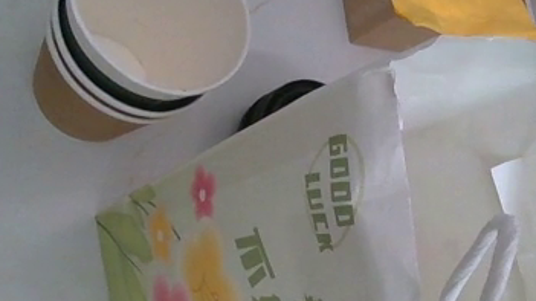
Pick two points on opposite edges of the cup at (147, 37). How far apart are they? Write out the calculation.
Actual size: about 8.6 cm
Edge pixels: (55, 7), (237, 68)
Size in the image = sqrt((237 - 55)^2 + (68 - 7)^2) = 192 px
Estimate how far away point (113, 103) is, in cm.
28.5
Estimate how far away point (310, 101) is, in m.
0.185
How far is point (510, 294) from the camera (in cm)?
26.9
